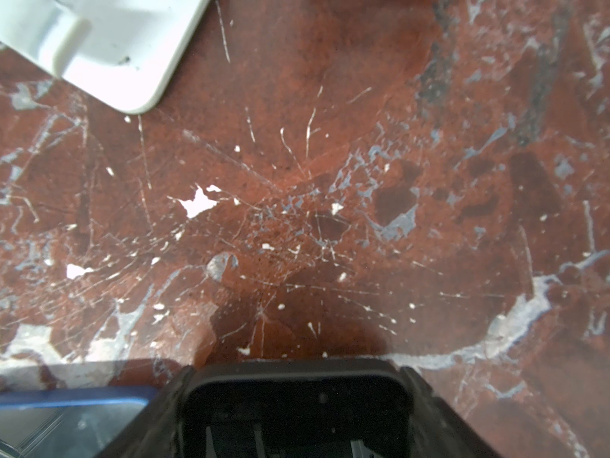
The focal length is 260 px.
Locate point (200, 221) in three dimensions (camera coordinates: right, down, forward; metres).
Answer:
(-0.039, -0.003, 0.095)

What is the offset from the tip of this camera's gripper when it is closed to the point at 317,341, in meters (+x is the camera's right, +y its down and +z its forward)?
(0.008, -0.011, 0.005)

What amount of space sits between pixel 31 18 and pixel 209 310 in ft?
0.301

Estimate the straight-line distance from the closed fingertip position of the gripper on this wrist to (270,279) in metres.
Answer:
0.035

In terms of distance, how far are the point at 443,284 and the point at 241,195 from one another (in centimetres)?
8.6

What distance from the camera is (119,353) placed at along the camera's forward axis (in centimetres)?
9.3

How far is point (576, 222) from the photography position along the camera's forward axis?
0.358ft

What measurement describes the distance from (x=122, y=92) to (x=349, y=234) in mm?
90

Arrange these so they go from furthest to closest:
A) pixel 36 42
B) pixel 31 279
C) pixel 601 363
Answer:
pixel 601 363
pixel 31 279
pixel 36 42

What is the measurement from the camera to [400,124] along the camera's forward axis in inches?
3.98

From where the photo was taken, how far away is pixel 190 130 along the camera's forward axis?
93 mm

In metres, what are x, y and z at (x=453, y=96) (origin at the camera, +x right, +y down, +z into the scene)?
(0.058, -0.048, 0.103)

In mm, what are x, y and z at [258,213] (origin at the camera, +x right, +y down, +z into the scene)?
(-18, -5, 97)

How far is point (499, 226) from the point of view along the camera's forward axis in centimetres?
10.6

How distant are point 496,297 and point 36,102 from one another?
0.612ft

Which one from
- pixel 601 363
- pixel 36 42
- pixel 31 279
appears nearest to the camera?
pixel 36 42

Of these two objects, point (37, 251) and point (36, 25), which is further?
point (37, 251)

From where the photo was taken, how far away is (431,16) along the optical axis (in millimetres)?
101

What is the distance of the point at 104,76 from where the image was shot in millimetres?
82

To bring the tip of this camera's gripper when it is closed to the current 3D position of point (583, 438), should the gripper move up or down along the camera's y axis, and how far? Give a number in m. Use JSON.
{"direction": "down", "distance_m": 0.031}

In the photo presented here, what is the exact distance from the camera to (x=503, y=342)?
0.353ft

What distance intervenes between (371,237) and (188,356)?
82 mm

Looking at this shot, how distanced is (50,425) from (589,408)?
209 millimetres

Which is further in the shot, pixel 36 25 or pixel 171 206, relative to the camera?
pixel 171 206

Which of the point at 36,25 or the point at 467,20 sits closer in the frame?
the point at 36,25

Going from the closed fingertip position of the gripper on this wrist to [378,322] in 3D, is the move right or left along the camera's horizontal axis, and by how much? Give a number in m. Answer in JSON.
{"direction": "right", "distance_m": 0.032}

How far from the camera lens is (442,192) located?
103mm
